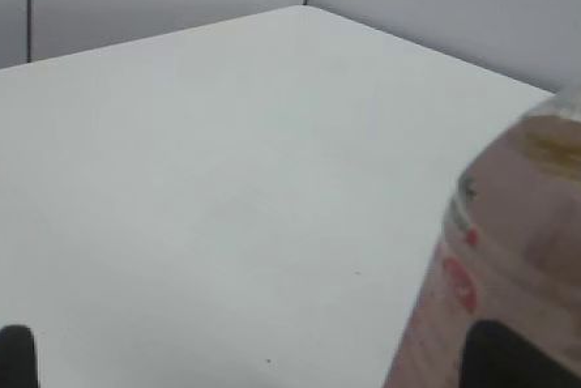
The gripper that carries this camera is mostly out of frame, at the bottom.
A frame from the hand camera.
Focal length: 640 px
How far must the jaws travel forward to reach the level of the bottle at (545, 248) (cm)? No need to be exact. 2 centimeters.
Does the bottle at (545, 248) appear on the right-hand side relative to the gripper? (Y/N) Y.
